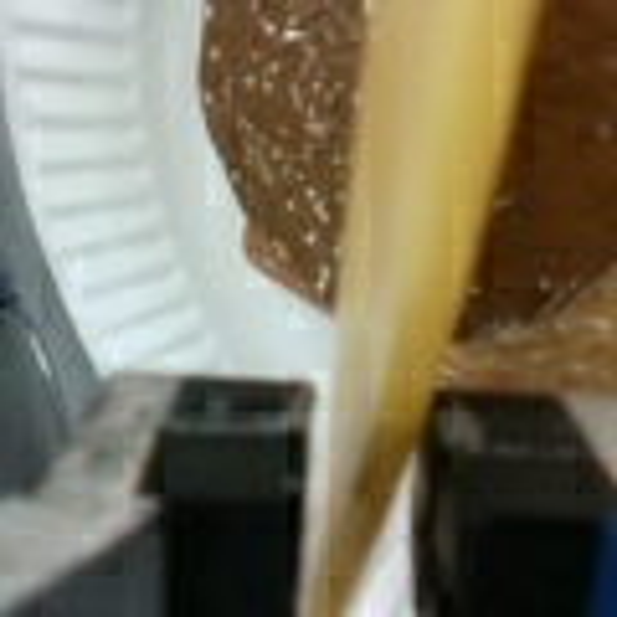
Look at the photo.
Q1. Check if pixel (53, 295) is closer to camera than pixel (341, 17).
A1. No

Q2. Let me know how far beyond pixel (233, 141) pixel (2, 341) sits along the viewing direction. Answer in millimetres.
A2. 97 mm

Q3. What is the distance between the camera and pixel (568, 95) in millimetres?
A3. 98 mm

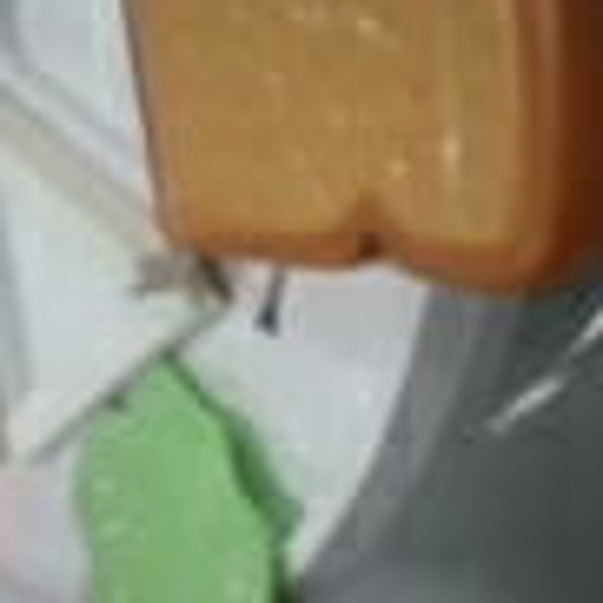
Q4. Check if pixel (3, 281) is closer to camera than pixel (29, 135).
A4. No

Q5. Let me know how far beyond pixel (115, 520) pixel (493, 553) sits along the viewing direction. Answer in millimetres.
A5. 61 mm

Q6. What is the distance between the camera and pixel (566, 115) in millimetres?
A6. 93 mm

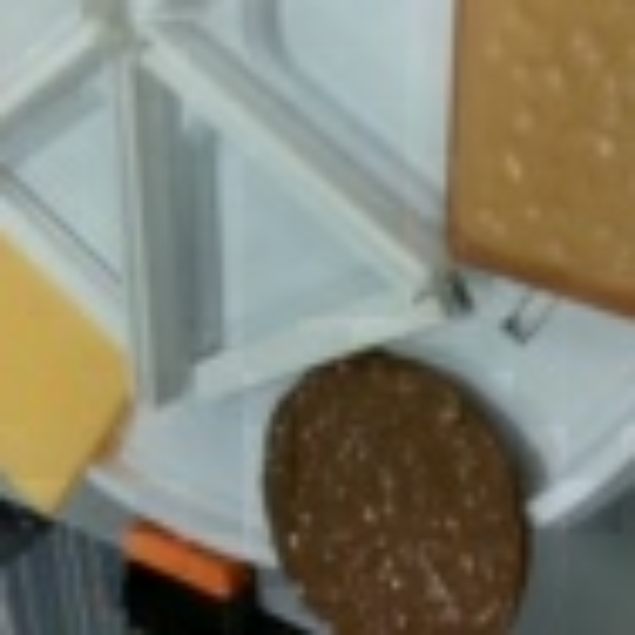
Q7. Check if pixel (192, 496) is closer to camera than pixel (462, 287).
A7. No

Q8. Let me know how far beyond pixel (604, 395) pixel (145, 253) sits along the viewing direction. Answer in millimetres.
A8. 38 mm

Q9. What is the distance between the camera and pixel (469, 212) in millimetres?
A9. 181 mm

